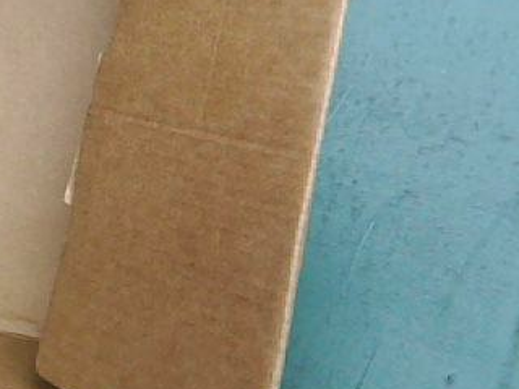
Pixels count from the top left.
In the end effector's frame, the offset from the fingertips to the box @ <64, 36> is 3.1 inches left, 1.1 inches down and 8.9 inches forward.
